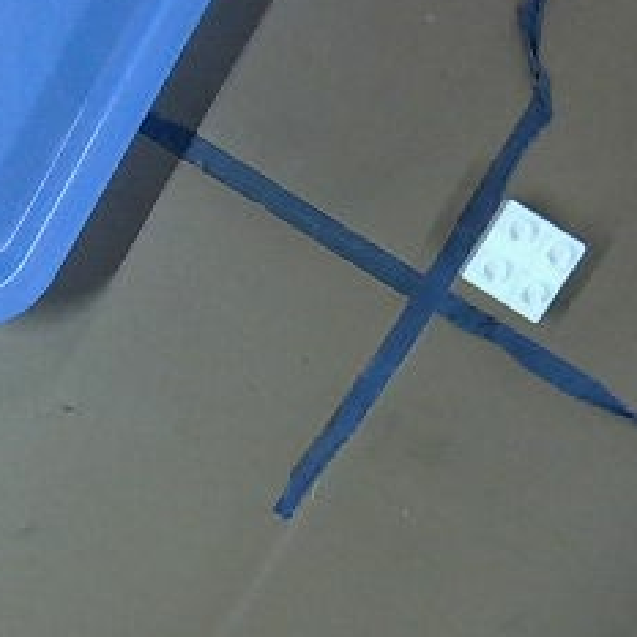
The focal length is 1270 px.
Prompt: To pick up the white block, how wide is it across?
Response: about 1.3 inches

